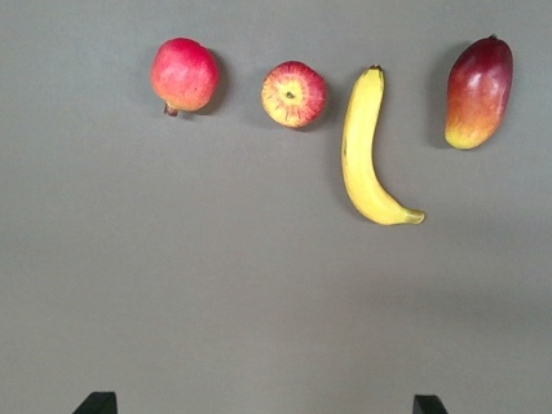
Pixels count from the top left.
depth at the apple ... 54.8 centimeters
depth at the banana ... 58.1 centimeters
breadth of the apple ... 7.2 centimeters
